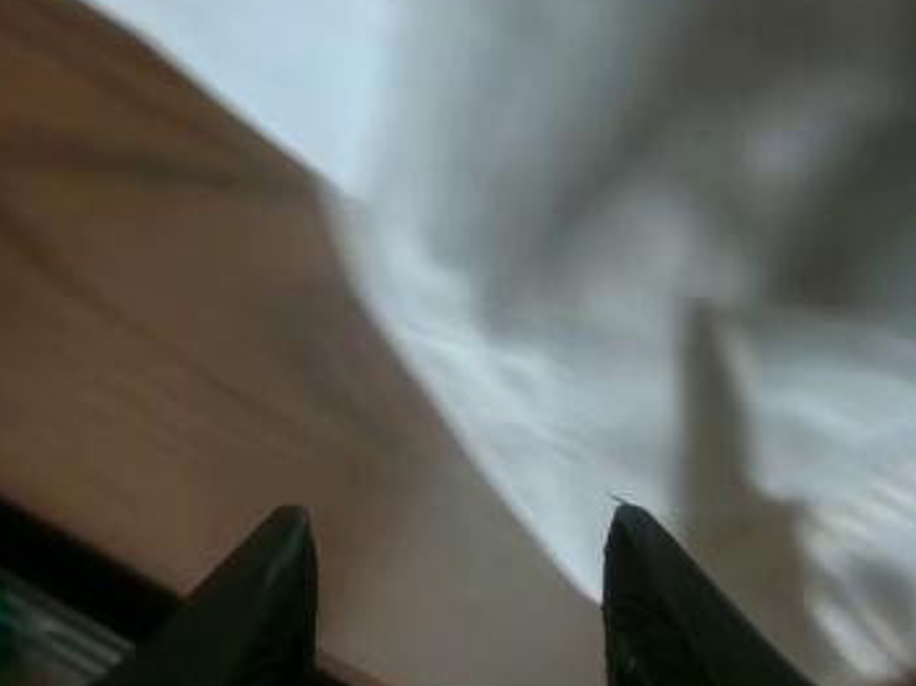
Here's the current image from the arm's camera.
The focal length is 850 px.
> I need the offset from my fingertips to the cloth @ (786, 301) along my own left/right, up/down and forward/back axes. I need it in centimetres. Tell me briefly.
That's 5.6 centimeters right, 0.4 centimeters up and 5.9 centimeters forward.
